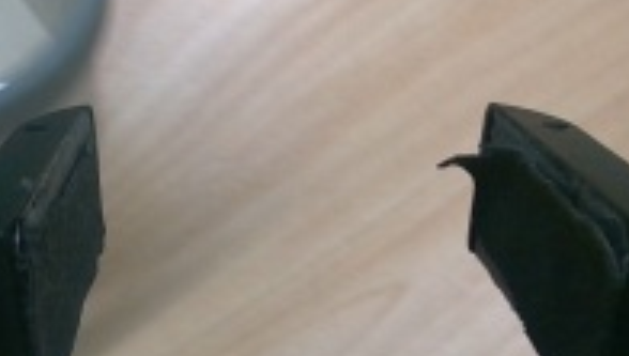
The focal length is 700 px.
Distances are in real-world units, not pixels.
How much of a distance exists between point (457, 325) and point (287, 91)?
0.092 meters

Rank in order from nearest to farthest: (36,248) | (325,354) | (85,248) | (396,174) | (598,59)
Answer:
(36,248), (85,248), (325,354), (396,174), (598,59)

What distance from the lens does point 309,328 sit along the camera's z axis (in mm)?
212

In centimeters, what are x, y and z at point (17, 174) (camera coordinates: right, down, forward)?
(-3.6, 0.0, 8.2)

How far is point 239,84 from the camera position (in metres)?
0.229

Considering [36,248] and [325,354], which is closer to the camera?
[36,248]

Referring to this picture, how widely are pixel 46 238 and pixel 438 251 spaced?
165 millimetres

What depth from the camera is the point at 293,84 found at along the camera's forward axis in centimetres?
23.3

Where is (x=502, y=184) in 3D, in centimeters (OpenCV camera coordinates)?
(2.7, 0.1, 10.5)

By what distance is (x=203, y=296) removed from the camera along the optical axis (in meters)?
0.207

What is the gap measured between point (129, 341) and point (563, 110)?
16.4cm

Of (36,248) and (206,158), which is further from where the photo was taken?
(206,158)

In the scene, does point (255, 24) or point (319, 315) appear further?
point (255, 24)

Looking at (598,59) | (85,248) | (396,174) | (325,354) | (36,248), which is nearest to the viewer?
(36,248)

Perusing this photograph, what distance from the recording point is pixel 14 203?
7.5cm

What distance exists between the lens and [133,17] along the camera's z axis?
0.746 feet

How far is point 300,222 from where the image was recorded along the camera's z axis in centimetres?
22.0

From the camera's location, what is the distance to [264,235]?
217mm

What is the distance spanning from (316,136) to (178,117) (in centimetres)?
4.5

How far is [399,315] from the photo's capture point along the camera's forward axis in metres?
0.218

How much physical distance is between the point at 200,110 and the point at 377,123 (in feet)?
0.192

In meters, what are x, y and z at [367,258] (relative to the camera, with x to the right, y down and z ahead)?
(0.016, 0.025, 0.221)

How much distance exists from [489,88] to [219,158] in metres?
0.097
